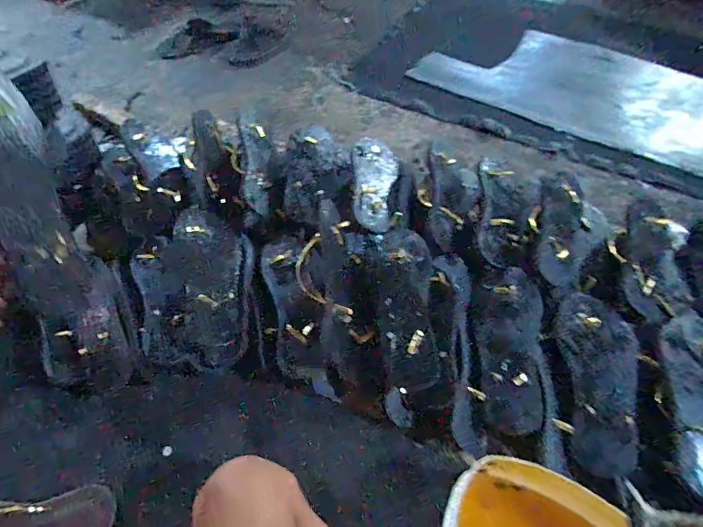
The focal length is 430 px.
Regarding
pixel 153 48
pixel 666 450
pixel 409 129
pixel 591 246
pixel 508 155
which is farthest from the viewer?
pixel 153 48

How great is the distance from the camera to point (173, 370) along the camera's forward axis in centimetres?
61.3

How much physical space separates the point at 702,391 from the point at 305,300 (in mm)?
516

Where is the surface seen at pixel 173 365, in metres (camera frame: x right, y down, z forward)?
(-0.262, 0.150, 0.613)

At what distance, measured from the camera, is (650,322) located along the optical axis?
0.622 meters

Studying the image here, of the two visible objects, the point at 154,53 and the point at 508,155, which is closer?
the point at 508,155

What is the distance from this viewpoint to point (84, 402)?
1.888 feet

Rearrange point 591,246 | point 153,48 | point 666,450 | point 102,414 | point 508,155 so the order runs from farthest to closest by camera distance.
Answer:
1. point 153,48
2. point 508,155
3. point 591,246
4. point 102,414
5. point 666,450

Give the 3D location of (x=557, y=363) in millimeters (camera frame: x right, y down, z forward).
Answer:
(286, 140, 606)

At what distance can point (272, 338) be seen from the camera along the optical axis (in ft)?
2.047

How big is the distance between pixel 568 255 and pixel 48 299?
0.774 meters

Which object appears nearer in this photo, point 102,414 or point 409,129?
point 102,414

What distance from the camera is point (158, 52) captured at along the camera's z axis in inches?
46.40

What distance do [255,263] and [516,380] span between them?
416 millimetres

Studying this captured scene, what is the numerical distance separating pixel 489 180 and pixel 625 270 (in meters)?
0.260

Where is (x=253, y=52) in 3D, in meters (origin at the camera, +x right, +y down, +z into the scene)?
(-0.279, -0.599, 1.196)

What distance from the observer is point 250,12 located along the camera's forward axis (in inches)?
50.27

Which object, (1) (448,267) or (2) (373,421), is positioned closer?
(2) (373,421)

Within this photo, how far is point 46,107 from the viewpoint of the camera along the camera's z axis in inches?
27.86

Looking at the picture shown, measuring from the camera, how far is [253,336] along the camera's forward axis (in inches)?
24.67

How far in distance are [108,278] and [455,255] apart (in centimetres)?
54.2

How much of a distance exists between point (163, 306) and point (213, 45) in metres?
0.877

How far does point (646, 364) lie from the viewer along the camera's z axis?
575 mm
